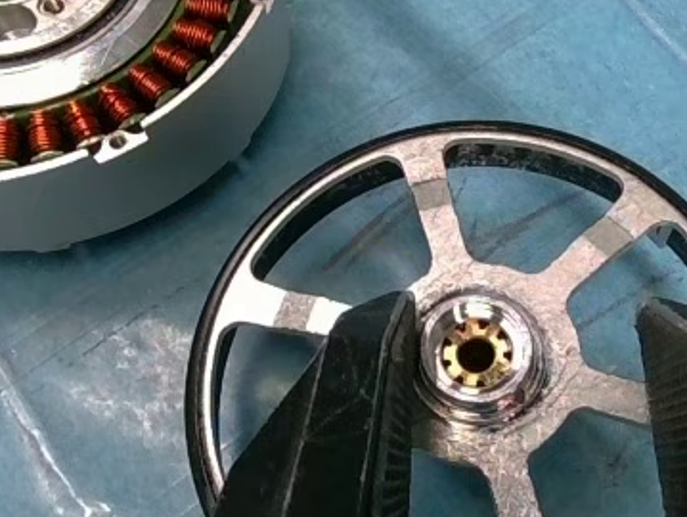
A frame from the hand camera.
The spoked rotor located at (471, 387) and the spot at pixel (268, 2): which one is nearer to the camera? The spoked rotor located at (471, 387).
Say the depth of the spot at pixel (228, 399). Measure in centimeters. 13 cm.
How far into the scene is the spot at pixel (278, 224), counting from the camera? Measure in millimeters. 109 mm.
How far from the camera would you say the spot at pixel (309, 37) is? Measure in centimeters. 16 cm.
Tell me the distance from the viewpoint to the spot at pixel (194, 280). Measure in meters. 0.14 m.
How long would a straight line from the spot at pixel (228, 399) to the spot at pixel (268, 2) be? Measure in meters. 0.06 m.
